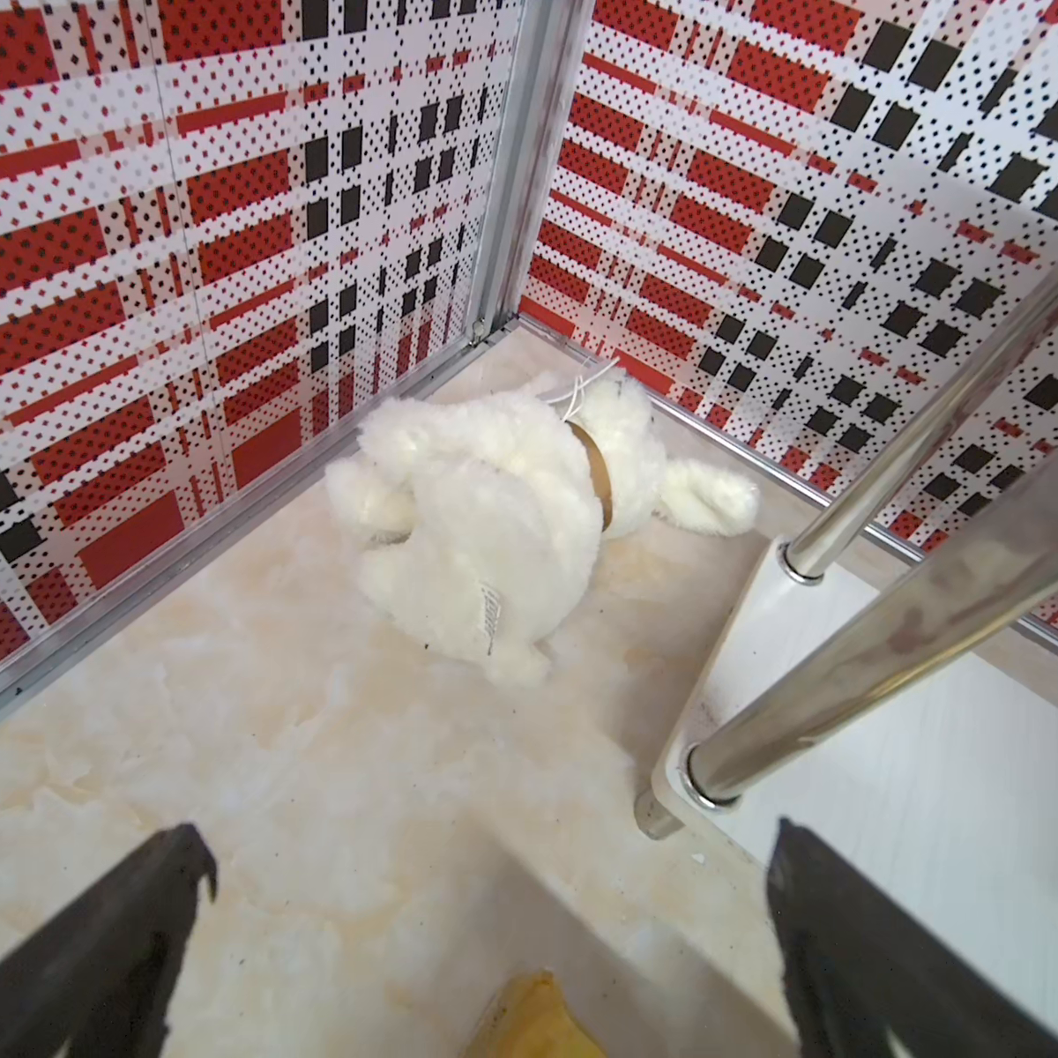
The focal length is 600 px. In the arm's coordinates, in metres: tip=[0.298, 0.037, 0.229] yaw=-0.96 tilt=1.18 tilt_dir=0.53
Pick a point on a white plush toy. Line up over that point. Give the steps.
White plush toy: at (482, 494)
Where the gripper would land: (370, 989)
Gap right in the picture: about 0.026 m
Gap up in the picture: about 0.176 m
Picture right, in the arm's axes = (cos(yaw), sin(yaw)) = (cos(-0.96), sin(-0.96)) = (0.574, -0.819)
Picture up, in the arm's axes = (-sin(yaw), cos(yaw)) = (0.819, 0.574)
Move = gap right * picture right + gap up * picture up = 0.026 * (0.574, -0.819) + 0.176 * (0.819, 0.574) = (0.159, 0.080) m
Target = tip + move = (0.298, 0.037) + (0.159, 0.080) = (0.457, 0.117) m
Distance to move = sqrt(0.159^2 + 0.080^2) = 0.178 m
Lined up before the move (within 0.02 m)? 0.178 >= 0.02, so no
